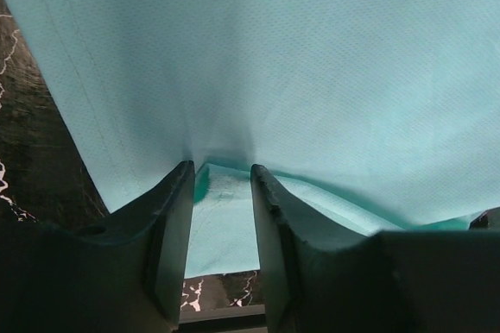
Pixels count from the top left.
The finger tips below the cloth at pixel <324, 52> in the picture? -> Yes
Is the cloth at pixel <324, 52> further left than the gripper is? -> No
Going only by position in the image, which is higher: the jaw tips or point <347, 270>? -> The jaw tips
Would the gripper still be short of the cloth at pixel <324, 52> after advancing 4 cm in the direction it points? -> No
